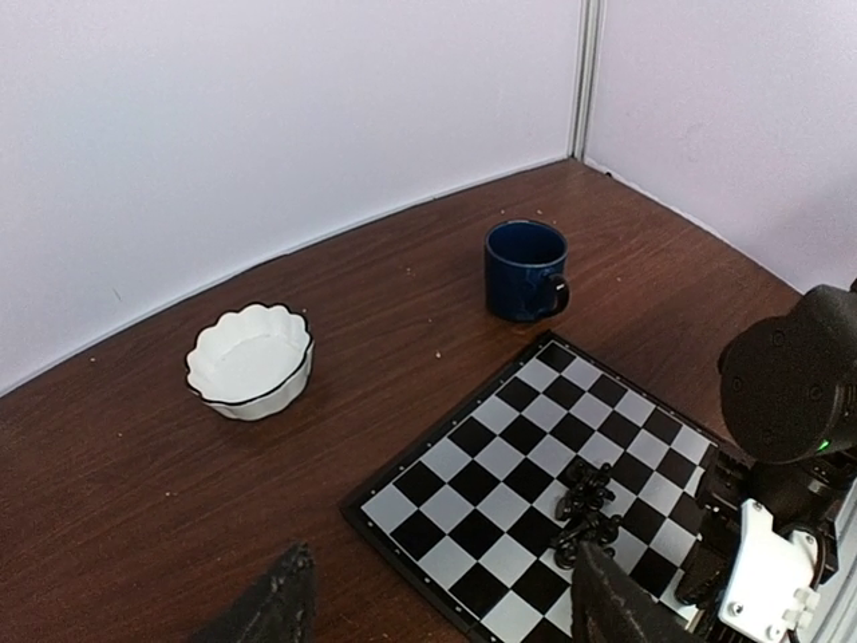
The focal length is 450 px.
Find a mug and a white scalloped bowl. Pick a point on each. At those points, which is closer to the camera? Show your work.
Mug: at (525, 251), depth ~ 51.7 cm
White scalloped bowl: at (251, 361), depth ~ 45.8 cm
Compare the depths: 45.8 < 51.7
Closer to the camera: white scalloped bowl
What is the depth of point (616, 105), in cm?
75.4
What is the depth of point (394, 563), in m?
0.306
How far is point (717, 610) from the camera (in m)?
0.153
